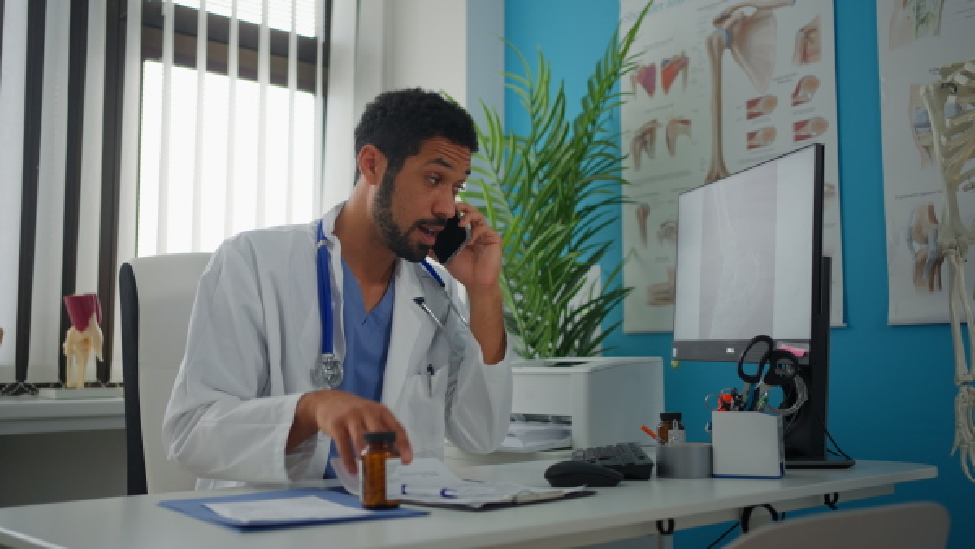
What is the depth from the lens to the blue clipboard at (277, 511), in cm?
121.1
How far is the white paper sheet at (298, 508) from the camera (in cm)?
114.6
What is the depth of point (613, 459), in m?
1.581
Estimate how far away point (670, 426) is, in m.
1.686
